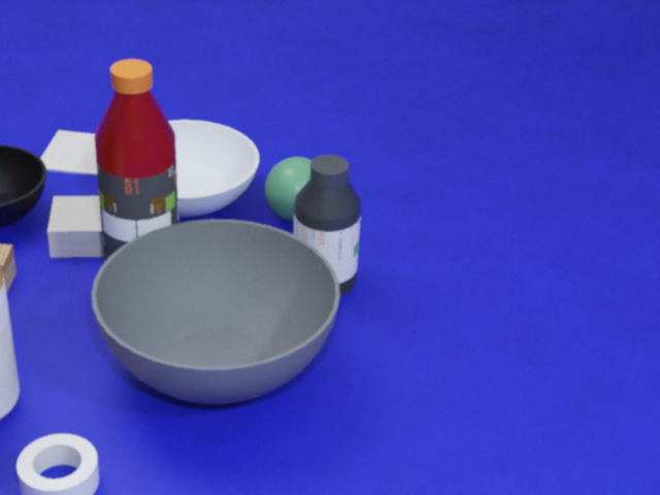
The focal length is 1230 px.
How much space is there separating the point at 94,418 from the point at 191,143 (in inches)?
13.67

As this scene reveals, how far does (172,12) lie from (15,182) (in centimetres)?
40.4

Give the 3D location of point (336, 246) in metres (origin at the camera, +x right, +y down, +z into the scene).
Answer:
(0.005, 0.000, 0.972)

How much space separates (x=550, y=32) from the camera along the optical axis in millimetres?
1432

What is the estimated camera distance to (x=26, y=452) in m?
0.823

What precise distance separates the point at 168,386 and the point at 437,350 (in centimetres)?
22.5

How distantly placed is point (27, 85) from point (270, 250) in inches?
17.37

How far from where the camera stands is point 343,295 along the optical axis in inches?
39.60

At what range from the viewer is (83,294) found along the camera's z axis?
3.260ft

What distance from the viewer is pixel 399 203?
3.679ft

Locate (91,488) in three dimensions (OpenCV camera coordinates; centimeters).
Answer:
(-15.8, 15.9, 81.5)

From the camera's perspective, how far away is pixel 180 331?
3.123 feet

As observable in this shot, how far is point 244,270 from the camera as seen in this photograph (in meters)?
0.973

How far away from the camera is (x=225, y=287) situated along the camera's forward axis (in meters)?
0.973

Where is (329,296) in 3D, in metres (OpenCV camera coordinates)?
(0.000, 0.036, 0.915)

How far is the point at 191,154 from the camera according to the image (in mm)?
1146
